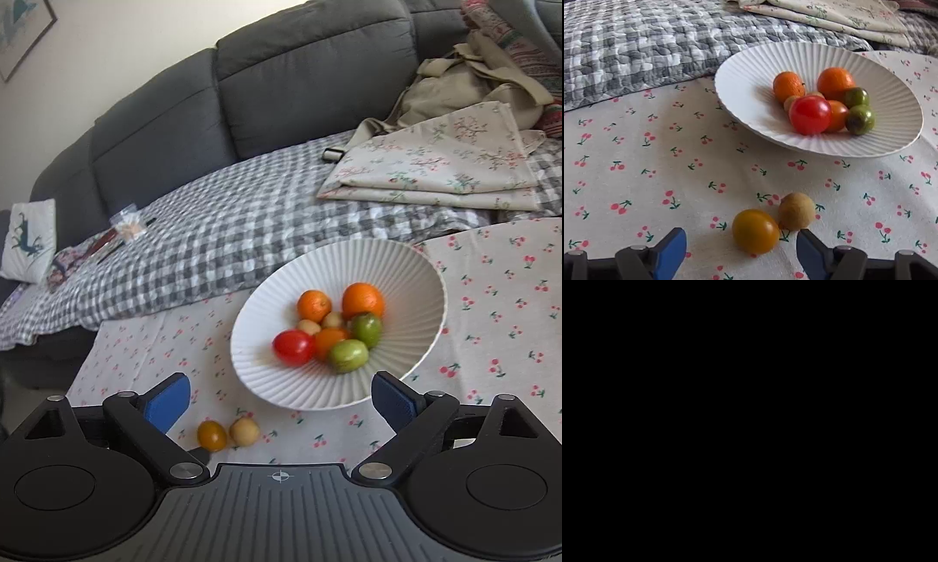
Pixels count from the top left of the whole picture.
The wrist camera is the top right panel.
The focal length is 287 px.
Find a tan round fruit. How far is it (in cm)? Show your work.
Position in the image: (796, 210)
Endpoints: (777, 213), (815, 209)
Apparent size = √((815 − 777)² + (213 − 209)²) = 38 px
True size ≈ 2.7 cm
Depth = focal length × true size ÷ apparent size = 287 × 2.7 ÷ 38 = 20.4 cm
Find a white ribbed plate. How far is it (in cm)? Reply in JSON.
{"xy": [891, 135], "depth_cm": 23.6}
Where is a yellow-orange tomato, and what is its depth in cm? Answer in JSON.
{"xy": [755, 230], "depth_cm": 18.0}
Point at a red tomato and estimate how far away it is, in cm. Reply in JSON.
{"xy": [809, 113], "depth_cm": 23.2}
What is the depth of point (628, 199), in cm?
22.1
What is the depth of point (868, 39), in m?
0.411
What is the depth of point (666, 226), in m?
0.205
